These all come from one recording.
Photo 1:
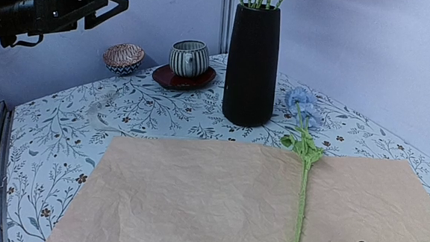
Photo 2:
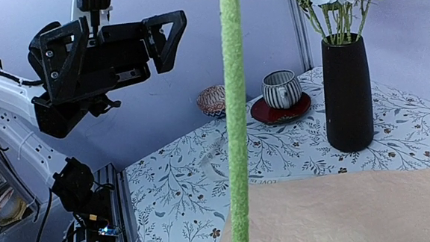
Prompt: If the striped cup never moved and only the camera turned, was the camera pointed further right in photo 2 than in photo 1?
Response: No

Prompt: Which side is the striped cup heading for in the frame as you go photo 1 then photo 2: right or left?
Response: Right

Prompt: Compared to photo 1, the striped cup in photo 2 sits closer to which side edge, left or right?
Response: Right

